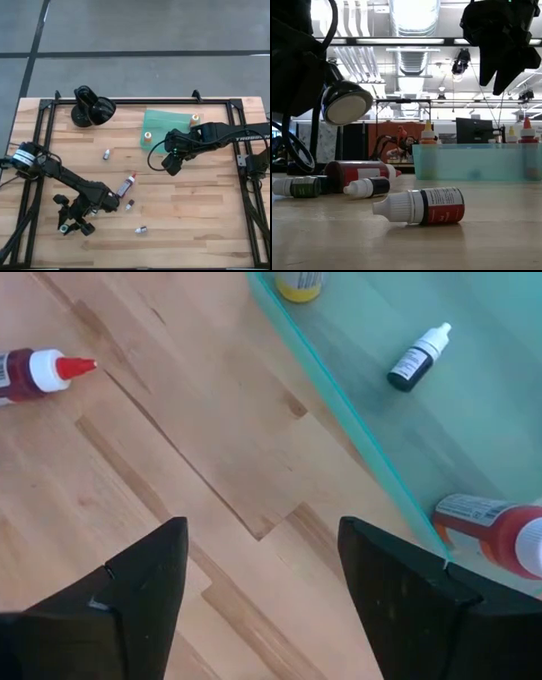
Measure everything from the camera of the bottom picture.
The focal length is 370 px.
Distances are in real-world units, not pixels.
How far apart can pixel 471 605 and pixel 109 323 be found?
282 millimetres

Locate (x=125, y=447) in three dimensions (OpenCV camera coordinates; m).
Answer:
(-0.107, -0.020, 0.261)

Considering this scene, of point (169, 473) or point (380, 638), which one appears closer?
point (380, 638)

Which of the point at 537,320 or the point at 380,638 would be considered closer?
the point at 380,638

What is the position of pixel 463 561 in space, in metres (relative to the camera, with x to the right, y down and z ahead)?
(0.131, 0.058, 0.263)

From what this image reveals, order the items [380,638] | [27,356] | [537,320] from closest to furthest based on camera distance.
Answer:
[380,638], [27,356], [537,320]

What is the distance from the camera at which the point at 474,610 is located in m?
0.063

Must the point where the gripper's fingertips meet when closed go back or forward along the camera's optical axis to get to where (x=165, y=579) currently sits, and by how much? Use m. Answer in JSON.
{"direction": "back", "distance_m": 0.032}

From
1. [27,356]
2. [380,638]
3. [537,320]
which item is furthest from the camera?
[537,320]

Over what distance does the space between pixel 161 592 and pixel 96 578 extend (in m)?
0.015

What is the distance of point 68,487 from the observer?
0.262 meters

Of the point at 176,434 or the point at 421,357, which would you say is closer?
the point at 421,357

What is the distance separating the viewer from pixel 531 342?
26.0 cm

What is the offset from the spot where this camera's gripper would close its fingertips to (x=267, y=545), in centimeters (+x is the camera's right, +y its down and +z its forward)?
(-0.3, 3.1, 15.3)

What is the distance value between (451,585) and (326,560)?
19.6cm

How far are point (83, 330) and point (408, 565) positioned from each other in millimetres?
277

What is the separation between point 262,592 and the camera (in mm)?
263

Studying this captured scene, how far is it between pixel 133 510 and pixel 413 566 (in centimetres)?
22.6

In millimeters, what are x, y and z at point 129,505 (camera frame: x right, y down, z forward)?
(-105, 21, 262)

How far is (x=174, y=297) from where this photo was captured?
25.9 cm

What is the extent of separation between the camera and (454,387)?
260mm

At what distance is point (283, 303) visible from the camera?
0.848 feet

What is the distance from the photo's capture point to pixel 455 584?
71 millimetres

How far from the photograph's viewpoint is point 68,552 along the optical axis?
0.263 meters

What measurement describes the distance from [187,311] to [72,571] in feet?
0.691

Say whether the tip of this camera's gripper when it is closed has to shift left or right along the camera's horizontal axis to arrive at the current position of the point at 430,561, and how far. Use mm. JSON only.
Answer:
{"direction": "right", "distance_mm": 33}

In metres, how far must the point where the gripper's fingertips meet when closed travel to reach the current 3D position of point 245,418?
0.163
